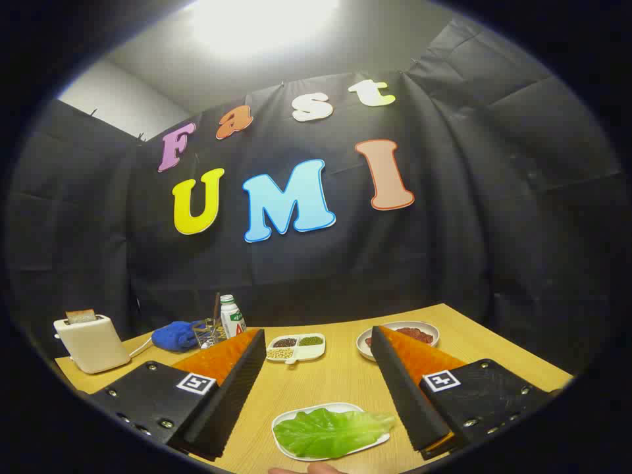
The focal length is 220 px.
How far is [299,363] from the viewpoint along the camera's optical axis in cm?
40.4

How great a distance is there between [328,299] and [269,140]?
782mm

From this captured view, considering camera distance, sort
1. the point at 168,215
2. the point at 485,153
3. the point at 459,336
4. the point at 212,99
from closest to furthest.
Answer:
1. the point at 459,336
2. the point at 485,153
3. the point at 168,215
4. the point at 212,99

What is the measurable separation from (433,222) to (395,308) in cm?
37.6

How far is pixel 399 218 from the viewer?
706 mm

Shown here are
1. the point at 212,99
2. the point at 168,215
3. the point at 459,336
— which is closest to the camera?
the point at 459,336

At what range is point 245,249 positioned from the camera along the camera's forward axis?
30.73 inches

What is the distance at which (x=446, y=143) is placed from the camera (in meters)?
0.701

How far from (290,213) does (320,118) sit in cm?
52.0

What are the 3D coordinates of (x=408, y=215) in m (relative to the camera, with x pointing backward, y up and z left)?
(-0.704, 0.088, -0.322)

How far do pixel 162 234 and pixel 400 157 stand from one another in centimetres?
113.5

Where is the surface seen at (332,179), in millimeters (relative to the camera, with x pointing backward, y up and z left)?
(-759, 241, -60)

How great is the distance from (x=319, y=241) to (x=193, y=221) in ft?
1.895

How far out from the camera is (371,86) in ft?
2.612

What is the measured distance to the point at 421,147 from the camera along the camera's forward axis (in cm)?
72.2

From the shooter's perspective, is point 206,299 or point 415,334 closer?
point 415,334

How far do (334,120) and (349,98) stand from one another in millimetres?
195

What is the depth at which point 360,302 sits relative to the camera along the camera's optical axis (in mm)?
693

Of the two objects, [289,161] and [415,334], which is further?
[289,161]

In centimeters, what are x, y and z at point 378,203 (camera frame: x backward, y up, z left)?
(-72.0, 13.6, -21.5)

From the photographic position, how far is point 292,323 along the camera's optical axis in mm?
712

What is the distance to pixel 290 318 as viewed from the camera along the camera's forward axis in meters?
0.716

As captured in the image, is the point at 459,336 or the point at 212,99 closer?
the point at 459,336
